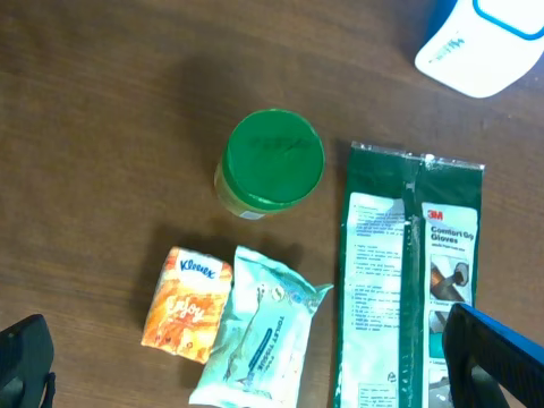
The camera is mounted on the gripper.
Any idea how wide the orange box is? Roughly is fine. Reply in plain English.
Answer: I'd put it at 5cm.
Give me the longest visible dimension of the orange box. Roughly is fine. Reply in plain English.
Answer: It's 7cm long.
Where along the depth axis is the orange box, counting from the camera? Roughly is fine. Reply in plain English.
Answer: Somewhere near 28cm.
